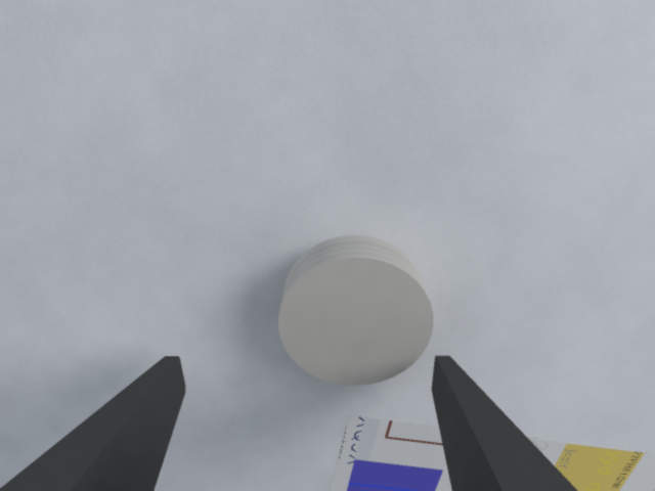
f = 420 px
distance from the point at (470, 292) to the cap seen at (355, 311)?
40 millimeters
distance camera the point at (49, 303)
138 millimeters
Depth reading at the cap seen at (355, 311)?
119 millimeters
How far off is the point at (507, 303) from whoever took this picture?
135 millimeters
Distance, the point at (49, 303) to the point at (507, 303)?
148 millimeters
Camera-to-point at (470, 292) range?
133 millimeters
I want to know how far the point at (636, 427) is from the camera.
156 millimeters
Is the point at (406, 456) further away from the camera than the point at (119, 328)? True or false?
true
